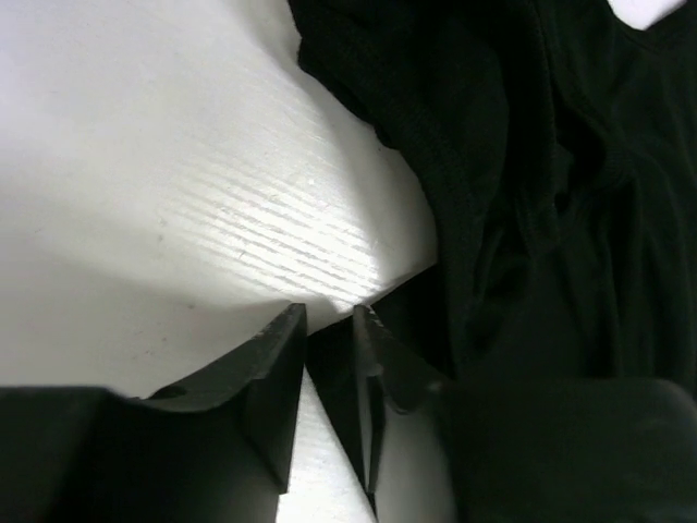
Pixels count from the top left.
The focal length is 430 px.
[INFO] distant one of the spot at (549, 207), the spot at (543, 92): the spot at (549, 207)
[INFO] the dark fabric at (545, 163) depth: 14 cm
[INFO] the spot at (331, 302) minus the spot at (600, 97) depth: -4 cm
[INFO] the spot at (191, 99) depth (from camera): 13 cm
